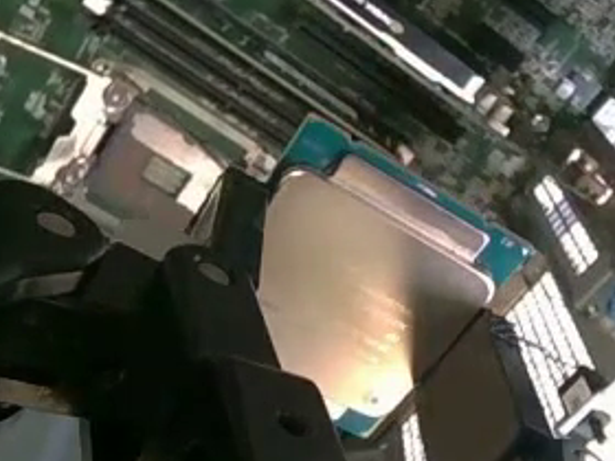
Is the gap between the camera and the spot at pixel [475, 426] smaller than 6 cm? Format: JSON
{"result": false}
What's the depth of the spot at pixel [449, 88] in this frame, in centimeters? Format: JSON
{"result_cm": 32.5}
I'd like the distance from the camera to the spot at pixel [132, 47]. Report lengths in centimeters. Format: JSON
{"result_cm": 38.9}
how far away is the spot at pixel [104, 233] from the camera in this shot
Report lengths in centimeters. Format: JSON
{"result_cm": 11.3}
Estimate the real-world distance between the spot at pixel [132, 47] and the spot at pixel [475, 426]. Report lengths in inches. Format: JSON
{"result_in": 11.7}
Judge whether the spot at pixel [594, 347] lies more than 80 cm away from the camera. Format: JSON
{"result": false}
